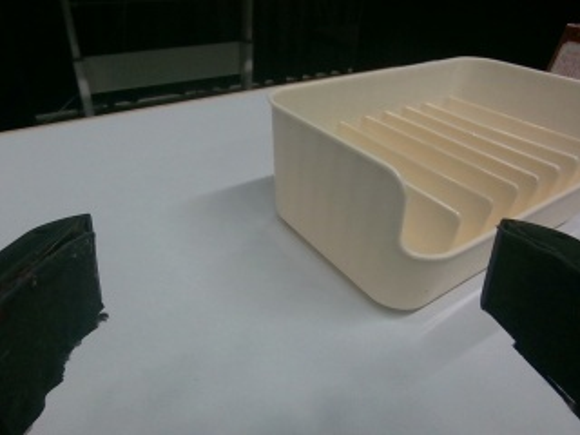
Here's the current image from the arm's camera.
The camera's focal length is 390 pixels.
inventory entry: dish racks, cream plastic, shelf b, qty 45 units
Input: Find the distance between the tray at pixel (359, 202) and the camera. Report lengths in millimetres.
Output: 207
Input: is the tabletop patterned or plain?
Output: plain, no pattern
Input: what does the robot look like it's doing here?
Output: it seems to be holding its open gripper near a slotted rack on a table, maybe to load it or pick it up, but the photo doesn't show which.
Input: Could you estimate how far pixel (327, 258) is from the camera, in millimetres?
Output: 270
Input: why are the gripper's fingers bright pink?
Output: they aren't pink, the gripper's fingers are a very dark, blackish colour.
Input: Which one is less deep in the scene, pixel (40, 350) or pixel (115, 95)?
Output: pixel (40, 350)
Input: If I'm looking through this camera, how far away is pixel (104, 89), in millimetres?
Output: 1615
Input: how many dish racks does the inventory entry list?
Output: 45 units
